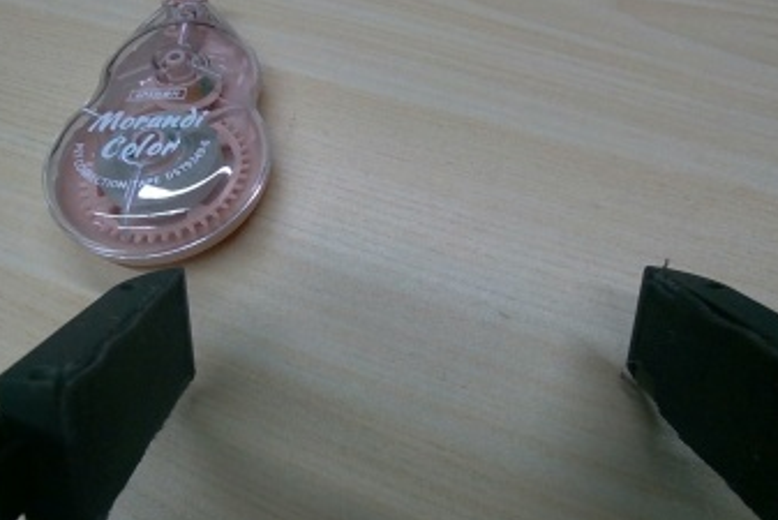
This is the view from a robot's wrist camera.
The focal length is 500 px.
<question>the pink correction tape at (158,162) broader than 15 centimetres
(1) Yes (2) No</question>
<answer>(2) No</answer>
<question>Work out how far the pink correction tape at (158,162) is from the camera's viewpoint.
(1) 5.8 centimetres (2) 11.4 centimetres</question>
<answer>(2) 11.4 centimetres</answer>
